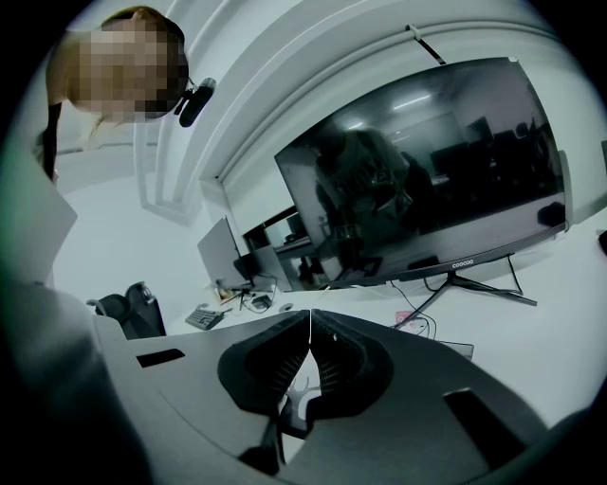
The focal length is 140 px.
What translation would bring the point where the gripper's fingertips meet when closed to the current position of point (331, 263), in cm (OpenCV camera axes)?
(6.0, -0.1, 22.5)

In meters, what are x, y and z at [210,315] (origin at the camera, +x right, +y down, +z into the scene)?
(-0.533, 0.399, 0.628)

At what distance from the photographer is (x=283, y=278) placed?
0.63m

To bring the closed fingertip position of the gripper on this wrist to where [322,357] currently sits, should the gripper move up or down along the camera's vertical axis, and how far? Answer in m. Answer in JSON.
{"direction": "down", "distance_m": 0.029}

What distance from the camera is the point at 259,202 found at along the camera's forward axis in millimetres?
976

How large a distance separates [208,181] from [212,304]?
1.04 metres

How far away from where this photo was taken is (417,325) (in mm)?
228

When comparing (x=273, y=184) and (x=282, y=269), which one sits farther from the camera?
(x=273, y=184)

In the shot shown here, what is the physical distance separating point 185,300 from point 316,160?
1.93m

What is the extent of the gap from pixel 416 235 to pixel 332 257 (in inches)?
7.07

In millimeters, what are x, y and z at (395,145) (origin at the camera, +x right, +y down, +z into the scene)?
(141, -159, 187)

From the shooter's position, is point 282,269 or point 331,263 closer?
point 331,263

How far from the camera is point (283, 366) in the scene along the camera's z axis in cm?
7.2

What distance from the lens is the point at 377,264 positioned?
0.903 feet

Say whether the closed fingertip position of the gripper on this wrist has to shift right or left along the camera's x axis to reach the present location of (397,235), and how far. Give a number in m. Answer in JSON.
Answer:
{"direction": "right", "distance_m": 0.169}

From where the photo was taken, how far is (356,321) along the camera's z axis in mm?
81

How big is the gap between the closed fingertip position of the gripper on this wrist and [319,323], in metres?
0.02

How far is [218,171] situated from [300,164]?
1.18 metres

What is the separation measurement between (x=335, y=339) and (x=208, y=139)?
4.497ft

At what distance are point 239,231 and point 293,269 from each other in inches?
23.61

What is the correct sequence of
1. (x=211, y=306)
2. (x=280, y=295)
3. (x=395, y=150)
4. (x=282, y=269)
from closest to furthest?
(x=395, y=150) → (x=282, y=269) → (x=280, y=295) → (x=211, y=306)

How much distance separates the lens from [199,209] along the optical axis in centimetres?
112.8

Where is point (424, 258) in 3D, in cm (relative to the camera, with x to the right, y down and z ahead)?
(21.5, 3.0, 22.4)

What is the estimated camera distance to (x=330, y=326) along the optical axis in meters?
0.08

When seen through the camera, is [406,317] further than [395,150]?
Yes

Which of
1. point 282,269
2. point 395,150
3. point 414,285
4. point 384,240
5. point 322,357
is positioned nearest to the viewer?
point 322,357

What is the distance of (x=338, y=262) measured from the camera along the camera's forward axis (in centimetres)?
32.2
